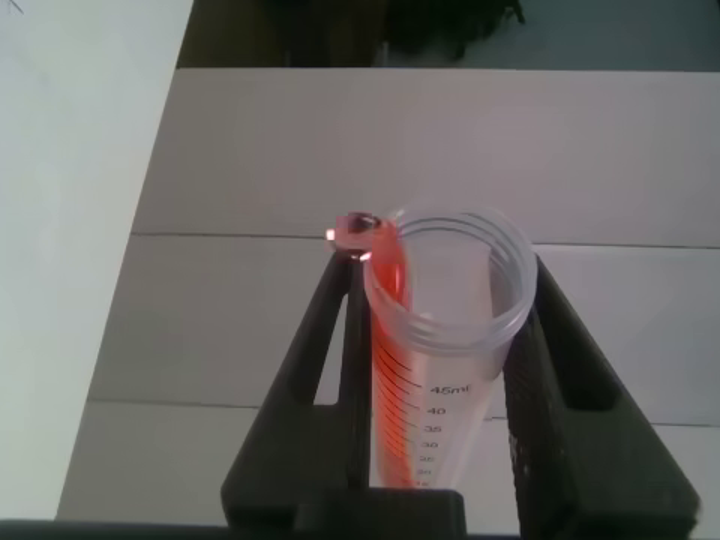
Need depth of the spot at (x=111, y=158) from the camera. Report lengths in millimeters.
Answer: 360 millimeters.
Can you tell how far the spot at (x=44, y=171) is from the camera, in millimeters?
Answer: 297 millimeters.
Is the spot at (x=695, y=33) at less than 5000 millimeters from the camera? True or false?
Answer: True.
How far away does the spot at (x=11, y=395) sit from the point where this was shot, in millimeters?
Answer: 270 millimeters.
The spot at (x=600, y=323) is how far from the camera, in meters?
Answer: 1.112 meters.
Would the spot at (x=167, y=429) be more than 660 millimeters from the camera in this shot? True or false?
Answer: True.
